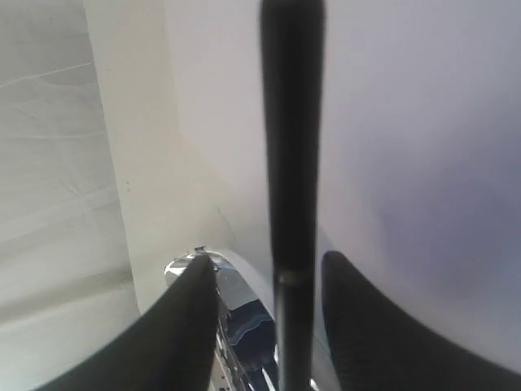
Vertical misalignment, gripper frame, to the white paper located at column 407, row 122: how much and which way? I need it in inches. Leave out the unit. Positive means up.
2.0
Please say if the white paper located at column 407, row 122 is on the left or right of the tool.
right
